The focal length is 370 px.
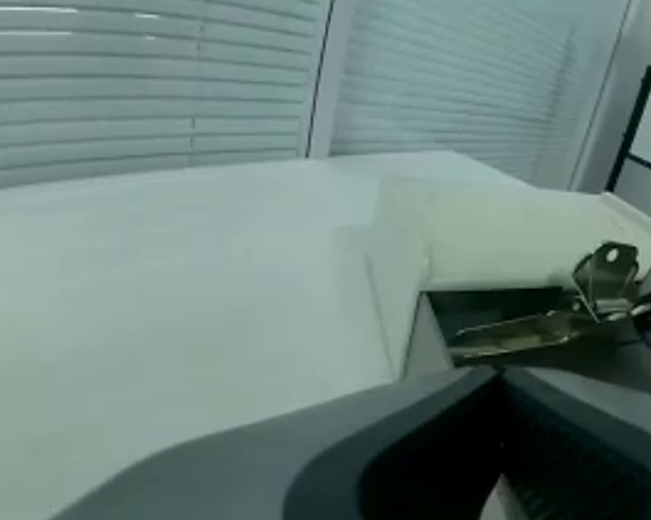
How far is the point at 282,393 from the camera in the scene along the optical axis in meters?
0.22

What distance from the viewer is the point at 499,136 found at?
78.0cm

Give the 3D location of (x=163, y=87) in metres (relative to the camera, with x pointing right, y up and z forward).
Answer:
(-0.194, 0.181, 0.420)

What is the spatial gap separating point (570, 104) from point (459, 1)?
2.108 ft

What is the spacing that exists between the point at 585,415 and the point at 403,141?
2.049 feet

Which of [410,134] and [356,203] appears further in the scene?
[410,134]

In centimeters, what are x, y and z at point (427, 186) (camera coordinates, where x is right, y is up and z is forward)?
(7.6, 5.6, 28.0)

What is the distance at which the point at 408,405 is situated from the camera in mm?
88

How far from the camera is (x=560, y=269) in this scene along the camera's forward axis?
20.0 centimetres

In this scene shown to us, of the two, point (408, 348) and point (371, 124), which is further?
point (371, 124)

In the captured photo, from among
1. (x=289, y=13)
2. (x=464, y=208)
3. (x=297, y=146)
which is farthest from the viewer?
(x=297, y=146)

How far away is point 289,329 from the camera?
268 mm

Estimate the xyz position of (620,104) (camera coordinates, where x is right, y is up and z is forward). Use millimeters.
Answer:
(965, 522, 912)

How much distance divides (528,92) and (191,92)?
0.74 metres

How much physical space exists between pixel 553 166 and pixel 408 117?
71.1cm

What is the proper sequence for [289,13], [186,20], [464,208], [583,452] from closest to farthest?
[583,452] → [464,208] → [186,20] → [289,13]

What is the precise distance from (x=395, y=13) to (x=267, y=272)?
427 mm

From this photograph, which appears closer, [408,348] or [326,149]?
[408,348]

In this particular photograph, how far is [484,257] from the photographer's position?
20.5cm

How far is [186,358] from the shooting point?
241mm

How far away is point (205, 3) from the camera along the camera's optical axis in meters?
0.39

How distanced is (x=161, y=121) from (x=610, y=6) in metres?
1.21

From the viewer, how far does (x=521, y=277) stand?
0.633ft
